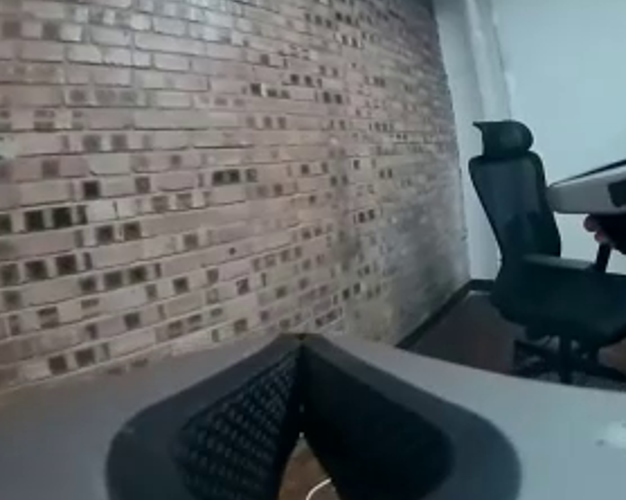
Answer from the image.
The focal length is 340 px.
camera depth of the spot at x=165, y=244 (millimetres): 922
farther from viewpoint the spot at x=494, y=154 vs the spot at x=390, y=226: spot at x=390, y=226
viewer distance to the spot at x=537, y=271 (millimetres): 1123
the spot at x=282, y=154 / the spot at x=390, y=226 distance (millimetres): 774
